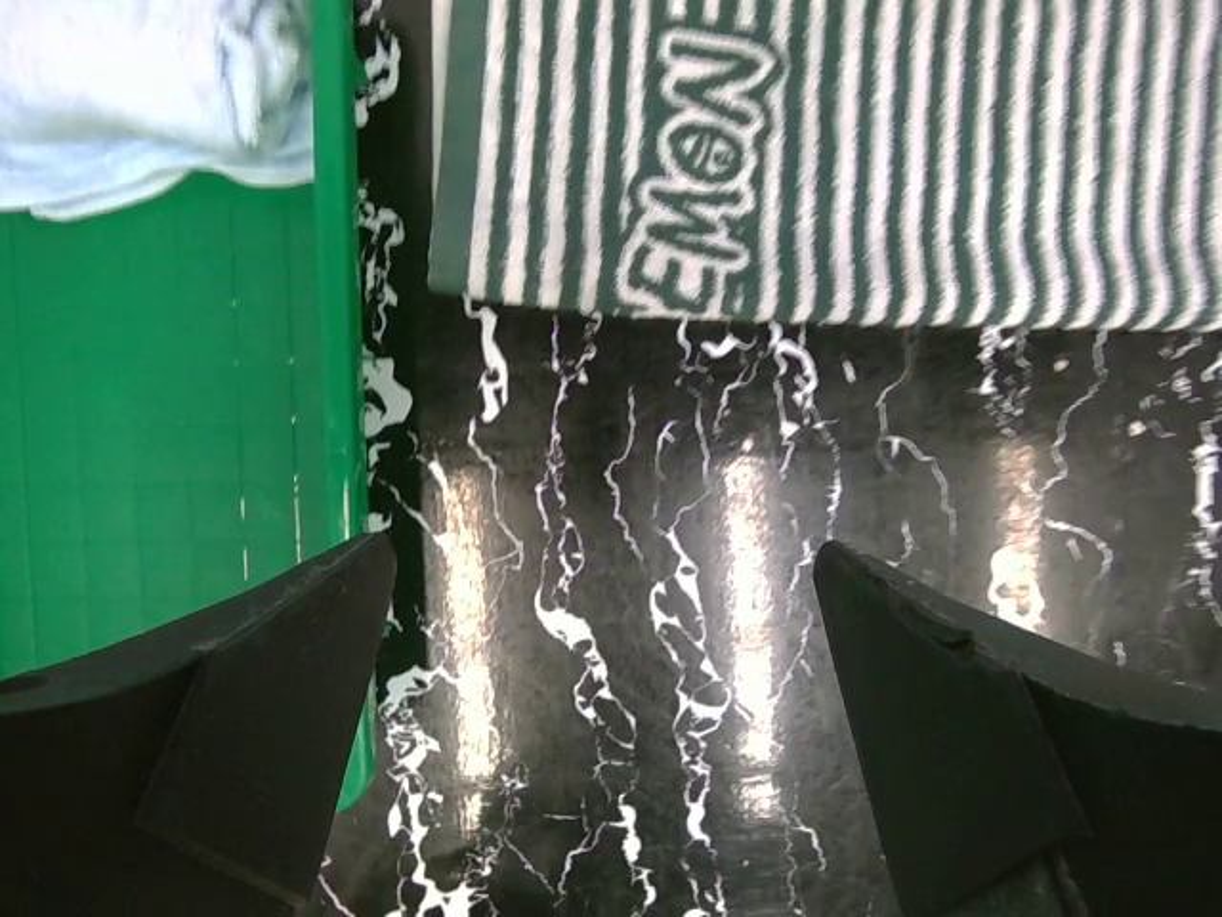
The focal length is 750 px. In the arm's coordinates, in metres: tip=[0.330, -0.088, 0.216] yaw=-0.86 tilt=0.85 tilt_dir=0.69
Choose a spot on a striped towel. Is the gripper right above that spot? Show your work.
Striped towel: at (745, 161)
Going straight down, the gripper lands at: (597, 500)
Gap right in the picture ≈ 0.066 m
Gap up in the picture ≈ 0.158 m
Picture right, in the arm's axes = (cos(yaw), sin(yaw)) = (cos(-0.86), sin(-0.86)) = (0.652, -0.758)
Picture up, in the arm's axes = (-sin(yaw), cos(yaw)) = (0.758, 0.652)
Move = gap right · picture right + gap up · picture up = 0.066 · (0.652, -0.758) + 0.158 · (0.758, 0.652) = (0.163, 0.053) m
Target = tip + move = (0.330, -0.088) + (0.163, 0.053) = (0.493, -0.035) m
Length of the move = √(0.163² + 0.053²) = 0.171 m
Lined up (within 0.02 m)? 0.171 ≥ 0.02, so no
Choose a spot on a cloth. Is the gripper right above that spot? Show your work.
Cloth: at (125, 94)
Going straight down, the gripper lands at: (597, 500)
Gap right in the picture ≈ -0.182 m
Gap up in the picture ≈ 0.155 m
Picture right, in the arm's axes = (cos(yaw), sin(yaw)) = (cos(-0.86), sin(-0.86)) = (0.652, -0.758)
Picture up, in the arm's axes = (-sin(yaw), cos(yaw)) = (0.758, 0.652)
Move = gap right · picture right + gap up · picture up = -0.182 · (0.652, -0.758) + 0.155 · (0.758, 0.652) = (-0.001, 0.239) m
Target = tip + move = (0.330, -0.088) + (-0.001, 0.239) = (0.329, 0.151) m
Length of the move = √((-0.001)² + 0.239²) = 0.239 m
Lined up (within 0.02 m)? 0.239 ≥ 0.02, so no
